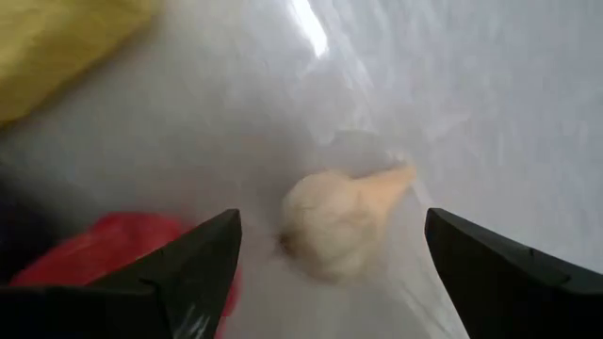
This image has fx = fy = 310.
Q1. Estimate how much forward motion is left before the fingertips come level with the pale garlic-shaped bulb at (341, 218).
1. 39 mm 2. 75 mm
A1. 1

